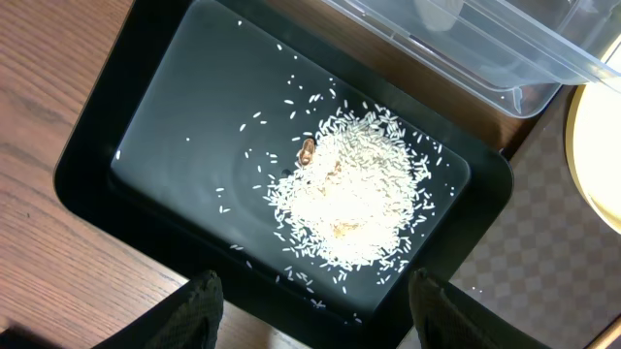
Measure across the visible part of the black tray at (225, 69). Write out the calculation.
Physical size: about 27.2 cm
Opposite edges: (104, 70), (452, 271)
Size in pixels = sqrt((452 - 104)^2 + (271 - 70)^2) = 402 px
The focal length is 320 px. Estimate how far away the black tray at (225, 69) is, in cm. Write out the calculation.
Depth = focal length * physical size / size in pixels = 320 * 27.2 / 402 = 21.7 cm
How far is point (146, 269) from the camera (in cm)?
26.6
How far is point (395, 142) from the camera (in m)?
0.24
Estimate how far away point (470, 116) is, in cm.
23.8
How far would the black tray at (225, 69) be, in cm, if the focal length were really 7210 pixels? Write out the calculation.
Depth = focal length * physical size / size in pixels = 7210 * 27.2 / 402 = 487.8 cm
